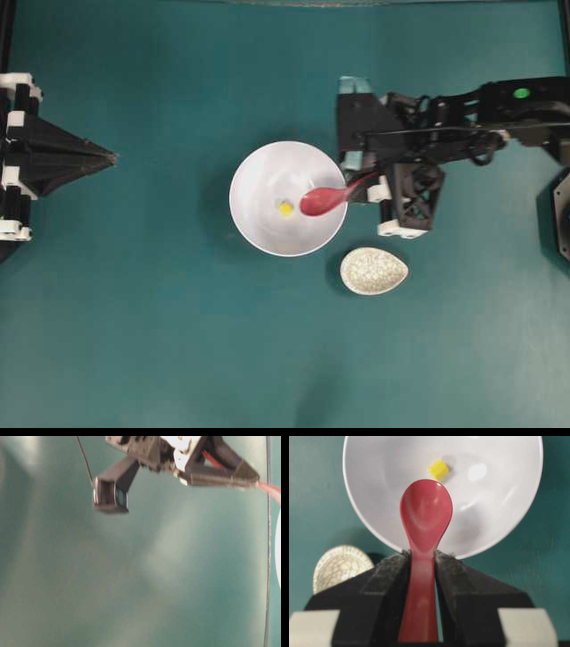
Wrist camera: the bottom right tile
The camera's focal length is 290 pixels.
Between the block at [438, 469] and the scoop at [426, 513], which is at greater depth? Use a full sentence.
Of the block at [438, 469] and the scoop at [426, 513], the one with the larger depth is the block.
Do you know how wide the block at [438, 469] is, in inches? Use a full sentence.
The real width of the block at [438, 469] is roughly 0.6 in.
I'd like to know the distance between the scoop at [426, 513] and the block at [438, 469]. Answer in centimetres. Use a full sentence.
The 3D distance between the scoop at [426, 513] and the block at [438, 469] comes to 8.4 cm.
